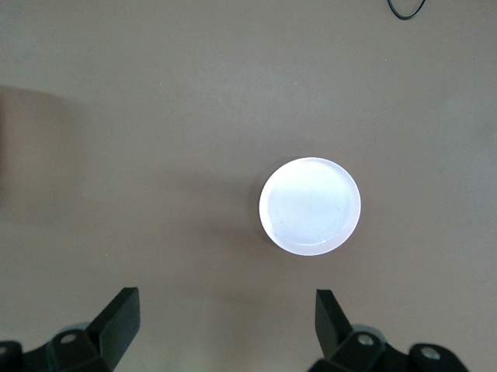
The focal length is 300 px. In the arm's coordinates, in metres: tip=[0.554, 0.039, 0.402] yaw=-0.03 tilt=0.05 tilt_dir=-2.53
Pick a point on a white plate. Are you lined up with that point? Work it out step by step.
White plate: pixel (310, 206)
Going straight down, the gripper lands at: (250, 187)
Offset right in the picture ~ 0.111 m
Offset up in the picture ~ -0.036 m
Picture right, in the arm's axes = (cos(yaw), sin(yaw)) = (cos(-0.03), sin(-0.03)) = (1.000, -0.030)
Picture up, in the arm's axes = (-sin(yaw), cos(yaw)) = (0.030, 1.000)
Move = offset right * picture right + offset up * picture up = 0.111 * (1.000, -0.030) + (-0.036) * (0.030, 1.000) = (0.110, -0.039) m
Goal = tip + move = (0.554, 0.039) + (0.110, -0.039) = (0.664, 0.000) m
Distance to move = sqrt(0.110**2 + (-0.039)**2) = 0.117 m
Lined up (within 0.02 m)? 0.117 >= 0.02, so no
